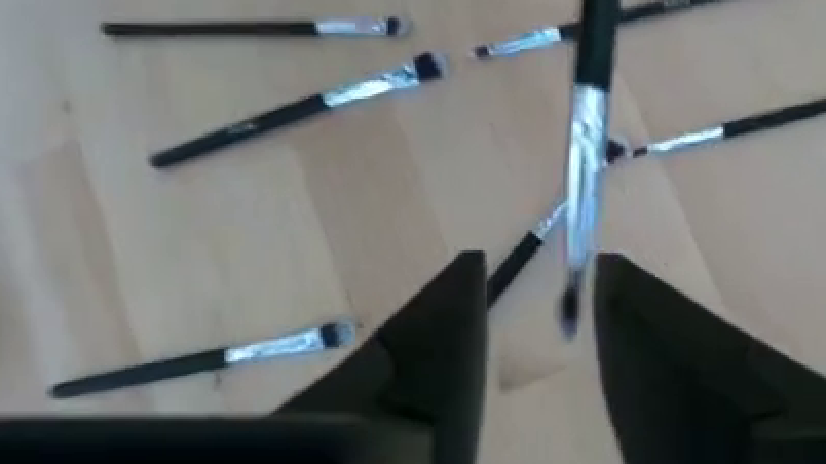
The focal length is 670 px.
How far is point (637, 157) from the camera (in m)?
0.271
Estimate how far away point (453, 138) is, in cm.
28.2
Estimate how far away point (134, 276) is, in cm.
29.1
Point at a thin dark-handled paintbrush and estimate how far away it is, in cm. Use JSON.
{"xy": [420, 70], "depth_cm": 28.5}
